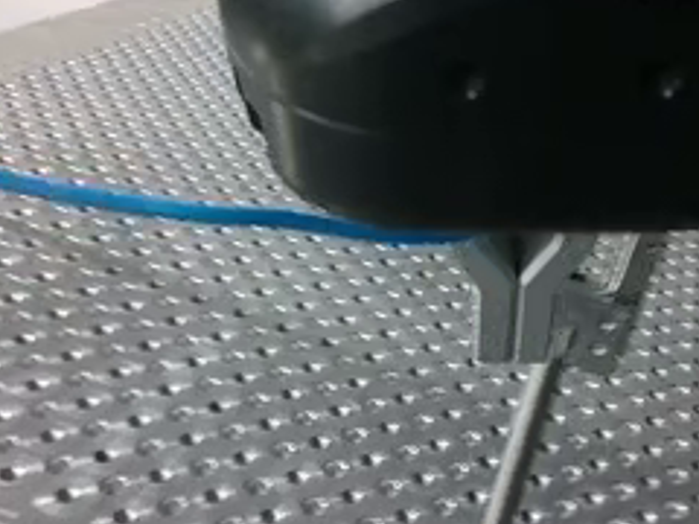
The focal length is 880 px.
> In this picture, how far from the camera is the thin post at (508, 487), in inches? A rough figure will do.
9 in, roughly.
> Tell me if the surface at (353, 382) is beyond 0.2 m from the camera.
yes
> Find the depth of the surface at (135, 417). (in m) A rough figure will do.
About 0.32 m from the camera.
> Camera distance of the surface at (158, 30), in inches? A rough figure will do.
That's 27 in.
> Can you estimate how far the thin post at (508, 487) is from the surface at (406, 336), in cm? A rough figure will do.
roughly 16 cm
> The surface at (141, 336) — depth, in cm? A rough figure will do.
The surface at (141, 336) sits about 36 cm away.
